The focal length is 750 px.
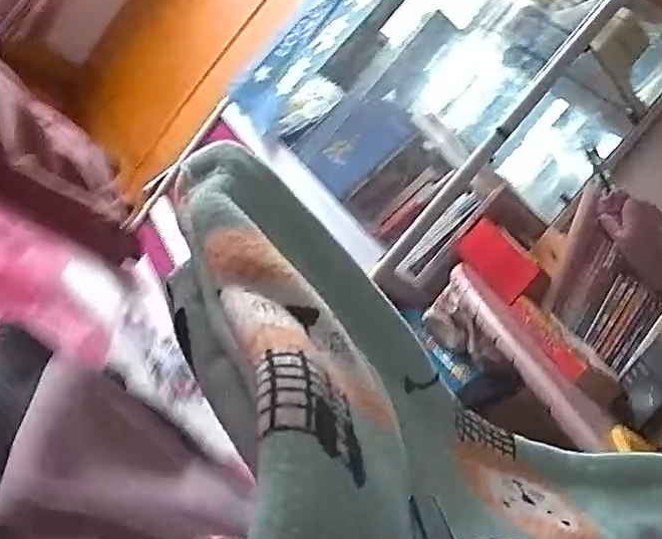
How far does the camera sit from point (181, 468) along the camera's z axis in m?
0.407

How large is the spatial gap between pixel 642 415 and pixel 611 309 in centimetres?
25.3

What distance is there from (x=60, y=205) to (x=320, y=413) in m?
0.612

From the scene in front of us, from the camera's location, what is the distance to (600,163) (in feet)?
4.695

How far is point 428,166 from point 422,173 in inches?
0.83

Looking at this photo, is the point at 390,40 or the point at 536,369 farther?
the point at 390,40

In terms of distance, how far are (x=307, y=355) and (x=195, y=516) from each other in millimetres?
275

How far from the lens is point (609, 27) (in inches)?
55.61

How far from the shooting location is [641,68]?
1563 mm

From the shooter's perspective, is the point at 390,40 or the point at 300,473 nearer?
the point at 300,473

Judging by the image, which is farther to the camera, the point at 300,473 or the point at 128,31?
the point at 128,31

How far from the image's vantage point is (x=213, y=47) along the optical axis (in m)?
2.504

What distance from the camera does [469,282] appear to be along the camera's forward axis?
124.8 cm

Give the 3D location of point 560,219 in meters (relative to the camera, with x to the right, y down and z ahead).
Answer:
(0.473, -0.109, 1.500)

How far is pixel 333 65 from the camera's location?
1865 mm

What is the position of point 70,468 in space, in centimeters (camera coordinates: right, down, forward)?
(-12.9, 9.5, 34.3)

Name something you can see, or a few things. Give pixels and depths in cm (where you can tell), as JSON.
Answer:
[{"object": "glass-fronted cabinet", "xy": [533, 23]}, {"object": "teal-green garment", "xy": [312, 394], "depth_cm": 13.1}]

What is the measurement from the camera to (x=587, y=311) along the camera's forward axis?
136.2 cm
